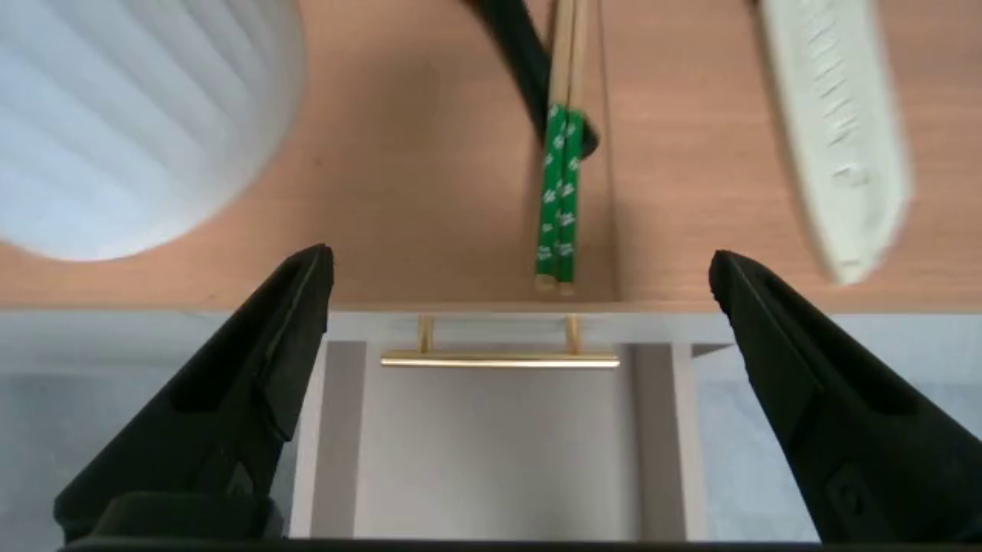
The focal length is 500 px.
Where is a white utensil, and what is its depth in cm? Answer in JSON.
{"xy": [837, 138], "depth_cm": 23.0}
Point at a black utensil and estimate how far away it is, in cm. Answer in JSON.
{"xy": [514, 62], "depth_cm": 23.6}
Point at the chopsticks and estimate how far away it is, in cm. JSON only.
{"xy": [560, 169], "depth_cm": 21.3}
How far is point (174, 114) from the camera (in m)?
0.152
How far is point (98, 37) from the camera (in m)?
0.123
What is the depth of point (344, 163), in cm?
23.5
